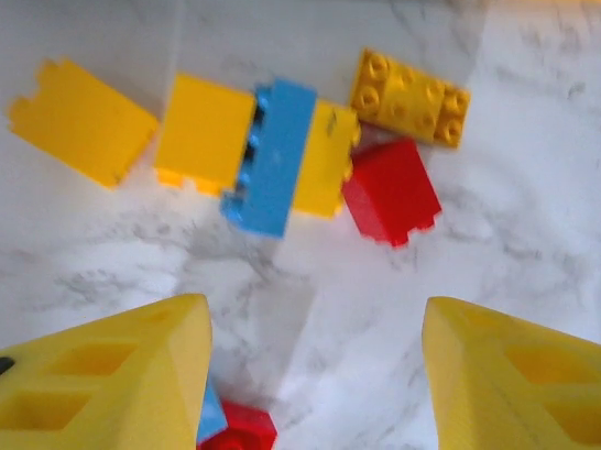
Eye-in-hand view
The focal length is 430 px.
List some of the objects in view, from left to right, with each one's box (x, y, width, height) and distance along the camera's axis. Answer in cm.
1. yellow toy block: [8, 61, 149, 127]; 15.0 cm
2. yellow toy block: [154, 74, 101, 121]; 16.5 cm
3. blue toy block: [196, 377, 32, 67]; 16.7 cm
4. blue toy block: [220, 79, 97, 159]; 17.3 cm
5. yellow toy block: [293, 100, 68, 118]; 18.2 cm
6. red toy block: [342, 139, 99, 109]; 19.1 cm
7. yellow toy block: [350, 48, 120, 99]; 20.4 cm

